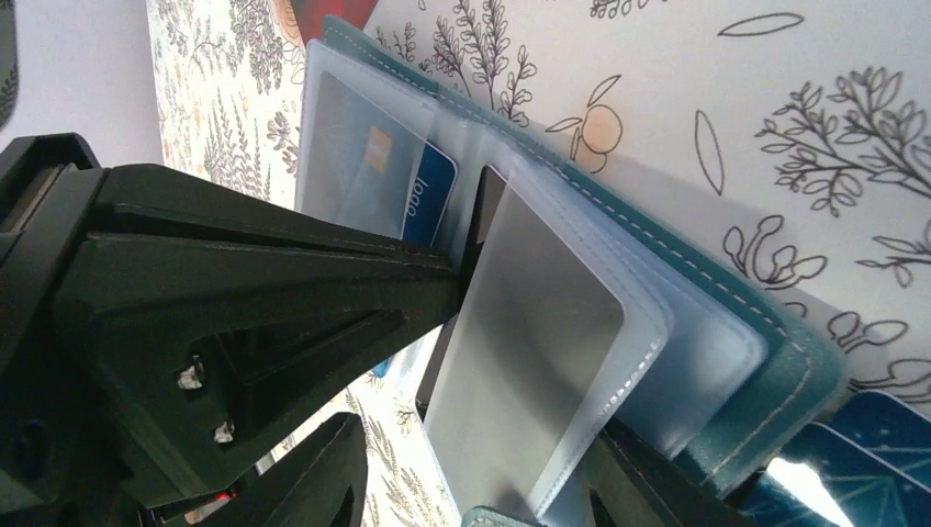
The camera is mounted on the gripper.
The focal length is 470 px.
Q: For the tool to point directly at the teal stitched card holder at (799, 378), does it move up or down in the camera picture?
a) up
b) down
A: a) up
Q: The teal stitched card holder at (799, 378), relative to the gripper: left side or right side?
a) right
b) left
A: a) right
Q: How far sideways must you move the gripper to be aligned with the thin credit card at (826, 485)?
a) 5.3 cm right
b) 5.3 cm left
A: a) 5.3 cm right
